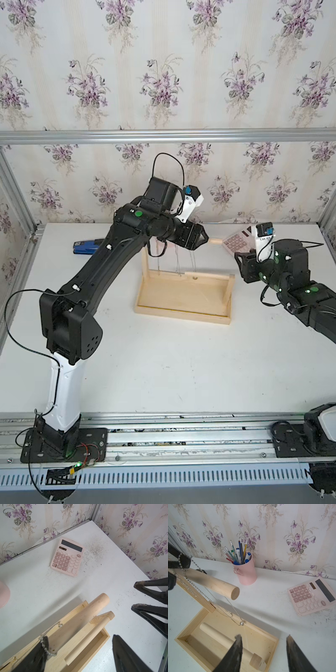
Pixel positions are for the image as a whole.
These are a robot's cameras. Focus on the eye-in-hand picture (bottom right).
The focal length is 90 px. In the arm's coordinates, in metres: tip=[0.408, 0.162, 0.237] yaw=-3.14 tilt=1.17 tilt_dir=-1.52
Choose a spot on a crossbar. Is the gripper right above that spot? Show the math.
Crossbar: at (214, 585)
Where the gripper would land: (271, 661)
Offset right in the image ~ -0.068 m
Offset up in the image ~ 0.063 m
Image right, in the arm's axes = (cos(yaw), sin(yaw)) = (cos(-3.14), sin(-3.14)) = (-1.000, -0.002)
Image up, in the arm's axes = (-sin(yaw), cos(yaw)) = (0.002, -1.000)
Move = offset right * image right + offset up * image up = -0.068 * (-1.000, -0.002) + 0.063 * (0.002, -1.000) = (0.068, -0.063) m
New position = tip + move = (0.408, 0.162) + (0.068, -0.063) = (0.476, 0.099) m
Length of the move = sqrt(0.068**2 + (-0.063)**2) = 0.093 m
Lined up (within 0.02 m)? 0.093 >= 0.02, so no
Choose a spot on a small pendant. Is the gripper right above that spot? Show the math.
Small pendant: at (241, 623)
Where the gripper would land: (271, 661)
Offset right in the image ~ -0.101 m
Offset up in the image ~ 0.103 m
Image right, in the arm's axes = (cos(yaw), sin(yaw)) = (cos(-3.14), sin(-3.14)) = (-1.000, -0.002)
Image up, in the arm's axes = (-sin(yaw), cos(yaw)) = (0.002, -1.000)
Move = offset right * image right + offset up * image up = -0.101 * (-1.000, -0.002) + 0.103 * (0.002, -1.000) = (0.101, -0.103) m
New position = tip + move = (0.408, 0.162) + (0.101, -0.103) = (0.509, 0.059) m
Length of the move = sqrt(0.101**2 + (-0.103)**2) = 0.144 m
Lined up (within 0.02 m)? 0.144 >= 0.02, so no
